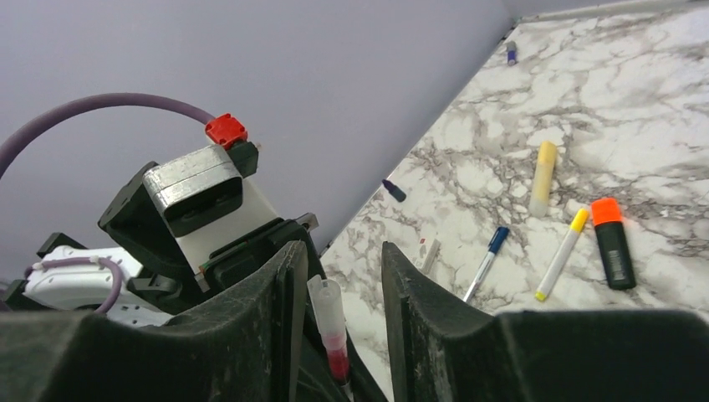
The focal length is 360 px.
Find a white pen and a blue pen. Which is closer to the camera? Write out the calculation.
White pen: at (562, 255), depth ≈ 42.0 cm
Blue pen: at (501, 234), depth ≈ 49.2 cm
Compare the depths: 42.0 < 49.2
Closer: white pen
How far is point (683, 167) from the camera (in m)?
0.393
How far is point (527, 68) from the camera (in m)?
0.664
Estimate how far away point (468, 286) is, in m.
0.491
